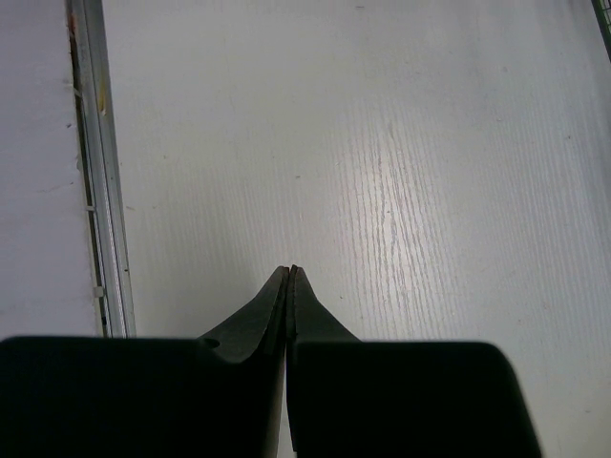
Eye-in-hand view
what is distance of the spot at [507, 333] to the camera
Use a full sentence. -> From where the picture was taken, the spot at [507, 333] is about 0.265 metres away.
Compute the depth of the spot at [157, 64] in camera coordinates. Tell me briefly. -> The spot at [157, 64] sits 0.289 metres from the camera.
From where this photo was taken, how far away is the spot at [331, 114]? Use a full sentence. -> The image puts the spot at [331, 114] at a depth of 0.282 metres.
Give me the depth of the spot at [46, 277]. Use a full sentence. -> From the lens, the spot at [46, 277] is about 0.269 metres away.
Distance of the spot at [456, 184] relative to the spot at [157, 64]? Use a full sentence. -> Taking depth into account, the spot at [157, 64] and the spot at [456, 184] are 0.247 metres apart.
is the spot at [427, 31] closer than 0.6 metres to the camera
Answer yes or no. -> Yes
